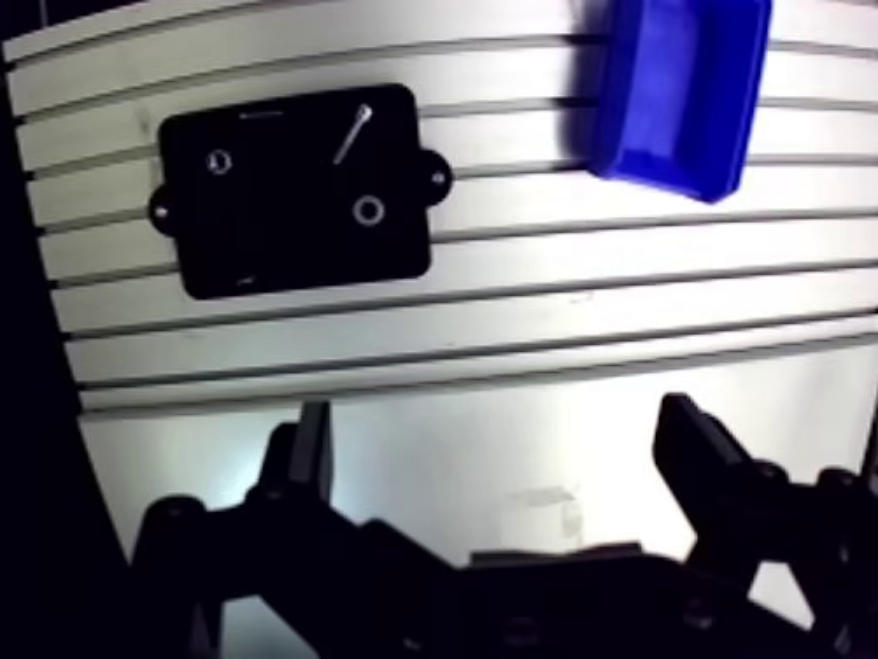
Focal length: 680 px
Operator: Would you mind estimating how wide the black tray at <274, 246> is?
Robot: 15.0 centimeters.
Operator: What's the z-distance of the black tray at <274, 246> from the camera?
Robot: 52.2 centimeters.
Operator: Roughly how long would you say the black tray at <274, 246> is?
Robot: 24.2 centimeters.
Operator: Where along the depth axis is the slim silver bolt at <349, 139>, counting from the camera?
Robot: 49.0 centimeters.
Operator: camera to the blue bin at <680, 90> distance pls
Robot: 47.6 centimeters.
